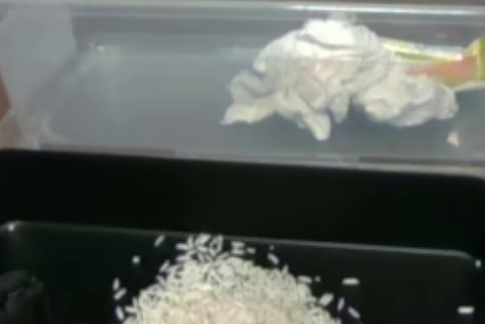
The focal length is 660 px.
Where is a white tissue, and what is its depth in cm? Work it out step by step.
Position in the image: (327, 71)
Edges: (253, 66), (455, 101)
Size in the image = sqrt((455 - 253)^2 + (101 - 66)^2) = 205 px
Real size ≈ 10.9 cm
Depth = focal length * real size / size in the image = 660 * 10.9 / 205 = 35.1 cm
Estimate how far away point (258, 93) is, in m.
0.345
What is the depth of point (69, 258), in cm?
31.1
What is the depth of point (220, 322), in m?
0.279
